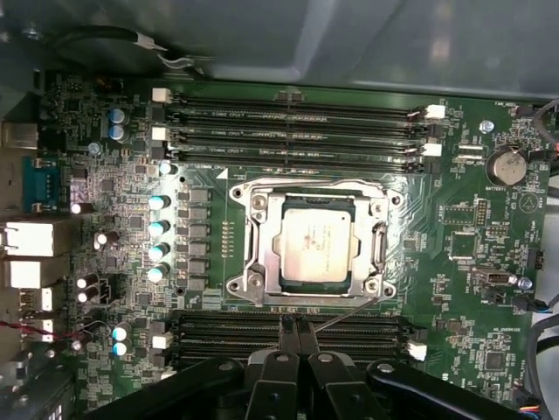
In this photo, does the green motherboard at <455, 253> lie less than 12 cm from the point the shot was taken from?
No.
